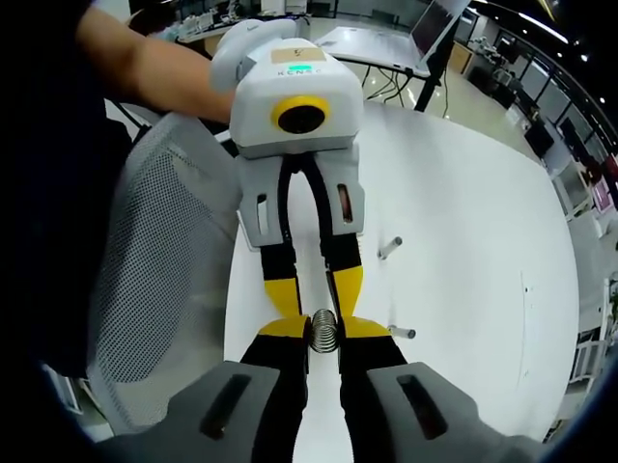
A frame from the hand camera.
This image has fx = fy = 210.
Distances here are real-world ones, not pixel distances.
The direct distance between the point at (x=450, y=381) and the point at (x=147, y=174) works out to 498 mm.
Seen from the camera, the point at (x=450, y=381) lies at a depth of 197 mm.
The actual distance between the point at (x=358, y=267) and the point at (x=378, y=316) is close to 156 mm.
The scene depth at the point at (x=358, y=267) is 129 mm.
